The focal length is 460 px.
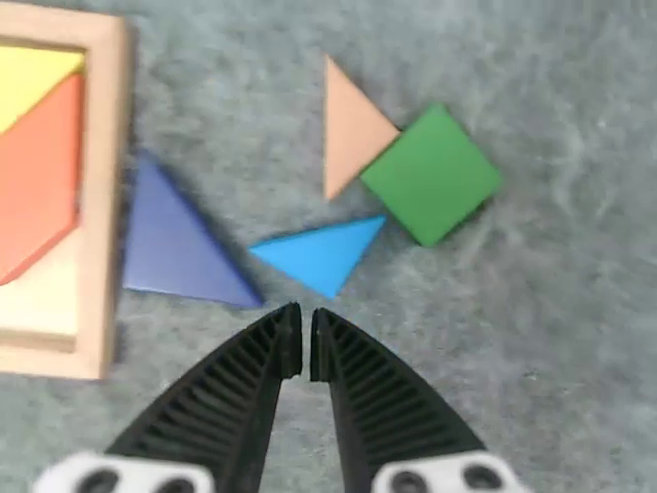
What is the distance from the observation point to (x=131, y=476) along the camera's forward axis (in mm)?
71

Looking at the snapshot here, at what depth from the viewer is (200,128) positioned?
0.159 meters

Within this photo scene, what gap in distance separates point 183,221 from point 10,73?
0.231 ft

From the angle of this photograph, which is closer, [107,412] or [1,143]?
[1,143]

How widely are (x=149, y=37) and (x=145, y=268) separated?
0.077 metres

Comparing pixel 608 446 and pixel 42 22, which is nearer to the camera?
pixel 42 22

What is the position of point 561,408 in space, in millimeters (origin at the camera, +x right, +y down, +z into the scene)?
(86, 63, 180)

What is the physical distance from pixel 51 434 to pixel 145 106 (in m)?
0.129

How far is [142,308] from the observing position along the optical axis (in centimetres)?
16.9

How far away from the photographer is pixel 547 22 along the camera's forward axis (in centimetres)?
15.6

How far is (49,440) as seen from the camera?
17.8cm

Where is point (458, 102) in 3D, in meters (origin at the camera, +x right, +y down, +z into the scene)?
(0.041, -0.050, 0.159)

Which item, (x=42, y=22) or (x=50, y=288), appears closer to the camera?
(x=42, y=22)

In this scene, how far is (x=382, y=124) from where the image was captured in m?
0.157

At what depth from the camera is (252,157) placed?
0.161 meters

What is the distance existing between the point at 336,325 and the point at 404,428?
0.123 ft

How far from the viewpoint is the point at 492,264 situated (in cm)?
17.0
